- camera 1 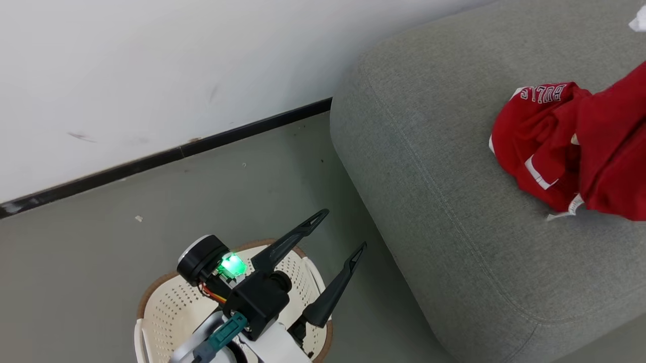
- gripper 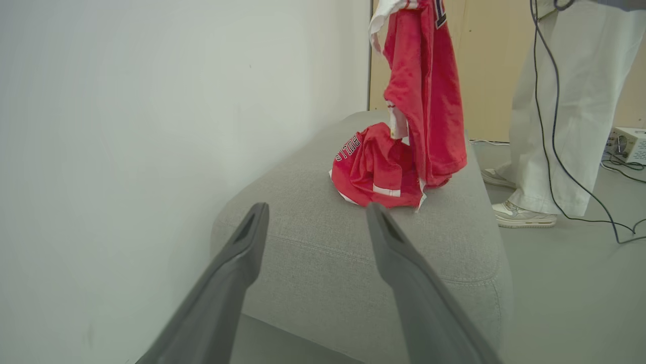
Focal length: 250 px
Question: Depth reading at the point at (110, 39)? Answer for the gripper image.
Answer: 36.6 centimetres

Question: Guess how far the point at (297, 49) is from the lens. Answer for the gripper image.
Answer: 83.1 centimetres

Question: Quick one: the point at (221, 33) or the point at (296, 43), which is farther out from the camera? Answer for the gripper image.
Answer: the point at (296, 43)

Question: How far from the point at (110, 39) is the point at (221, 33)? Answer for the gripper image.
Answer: 23.9 centimetres

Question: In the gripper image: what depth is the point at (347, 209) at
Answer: 43.9 centimetres

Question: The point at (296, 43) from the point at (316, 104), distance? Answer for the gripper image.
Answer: 28.6 centimetres

